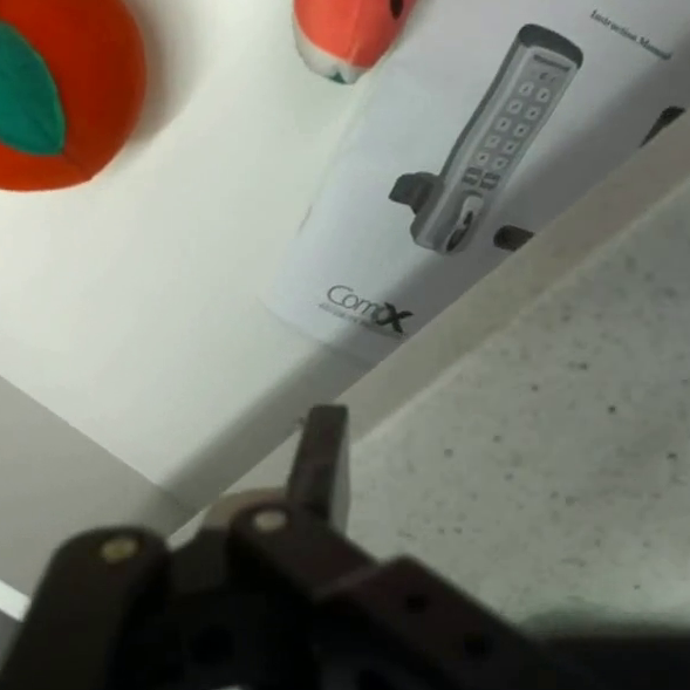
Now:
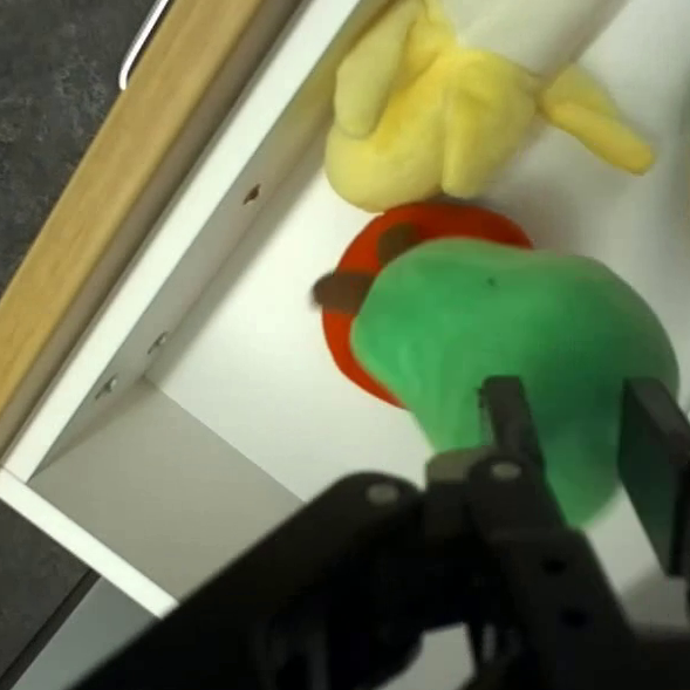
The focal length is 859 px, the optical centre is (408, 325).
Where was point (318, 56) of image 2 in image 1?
out of view
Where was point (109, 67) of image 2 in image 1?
out of view
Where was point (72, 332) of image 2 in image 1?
out of view
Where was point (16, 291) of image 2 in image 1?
out of view
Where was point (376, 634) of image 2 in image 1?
on the gripper
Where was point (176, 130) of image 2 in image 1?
out of view
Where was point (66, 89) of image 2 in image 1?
out of view
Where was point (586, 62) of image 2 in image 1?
out of view
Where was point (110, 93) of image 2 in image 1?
out of view
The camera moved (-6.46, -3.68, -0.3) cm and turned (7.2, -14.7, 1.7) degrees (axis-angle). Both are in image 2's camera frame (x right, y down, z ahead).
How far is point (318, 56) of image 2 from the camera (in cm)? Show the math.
In image 1: out of view, so can't triangulate
Estimated depth ≈ 24.0 cm
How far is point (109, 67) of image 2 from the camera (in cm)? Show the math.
In image 1: out of view, so can't triangulate
Estimated depth ≈ 111.3 cm
